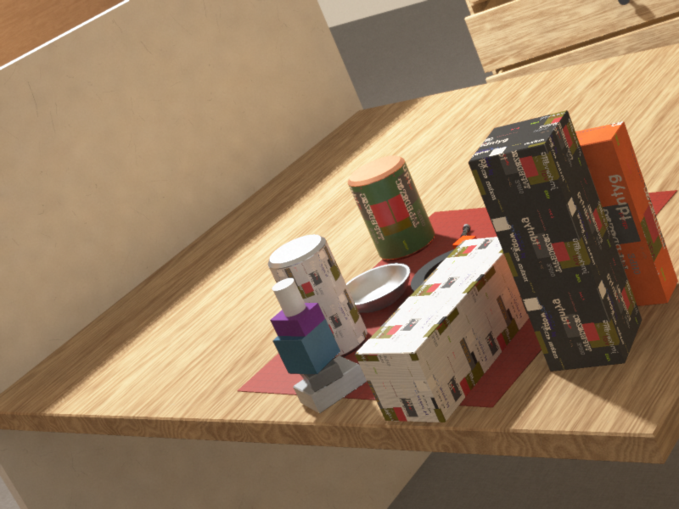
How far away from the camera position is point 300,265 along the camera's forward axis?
1160 millimetres

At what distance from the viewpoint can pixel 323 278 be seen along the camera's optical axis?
1.172 m

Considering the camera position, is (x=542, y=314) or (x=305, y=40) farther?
(x=305, y=40)

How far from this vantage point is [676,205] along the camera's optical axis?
3.964 ft

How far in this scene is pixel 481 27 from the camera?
268.4cm

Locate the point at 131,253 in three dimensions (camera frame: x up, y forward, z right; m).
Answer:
(0.002, 1.712, -0.312)

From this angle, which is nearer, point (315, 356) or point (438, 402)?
point (438, 402)

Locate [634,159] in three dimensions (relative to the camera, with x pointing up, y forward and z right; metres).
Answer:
(0.084, 1.010, 0.260)

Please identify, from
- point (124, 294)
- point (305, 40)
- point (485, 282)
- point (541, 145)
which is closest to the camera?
point (541, 145)

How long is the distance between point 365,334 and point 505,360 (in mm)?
202

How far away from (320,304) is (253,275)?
0.385 meters

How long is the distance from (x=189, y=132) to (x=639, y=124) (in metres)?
0.713

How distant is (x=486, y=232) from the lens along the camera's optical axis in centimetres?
135.1

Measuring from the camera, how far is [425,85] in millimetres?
4796

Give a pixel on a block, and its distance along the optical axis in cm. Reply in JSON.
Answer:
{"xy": [332, 389], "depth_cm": 111.2}

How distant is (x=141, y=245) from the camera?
172.7 centimetres

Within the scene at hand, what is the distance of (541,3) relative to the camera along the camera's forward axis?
8.587 feet

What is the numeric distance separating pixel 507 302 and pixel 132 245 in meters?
0.787
